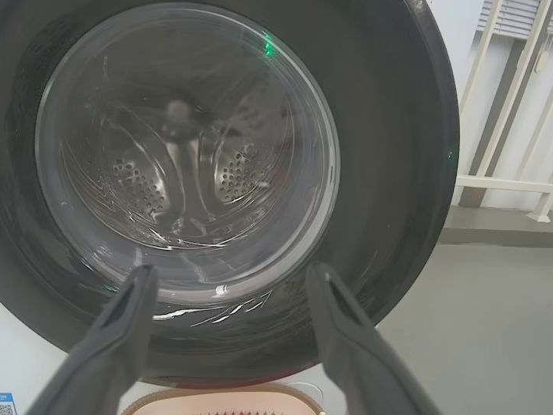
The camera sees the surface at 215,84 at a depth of 37.3cm.
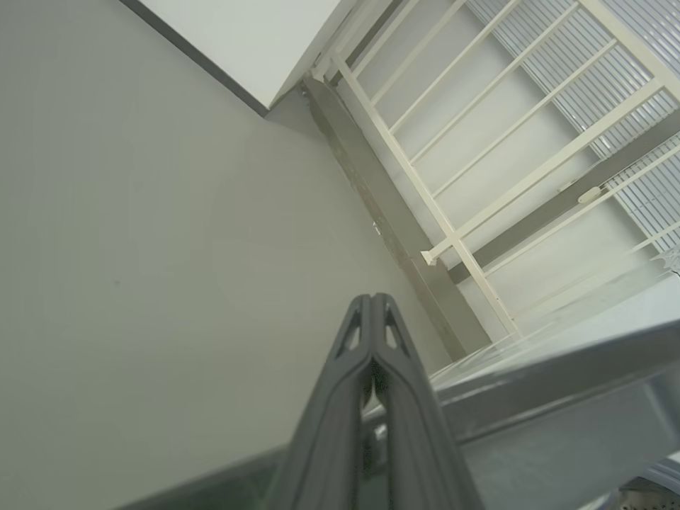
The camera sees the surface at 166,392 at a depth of 61.3cm.
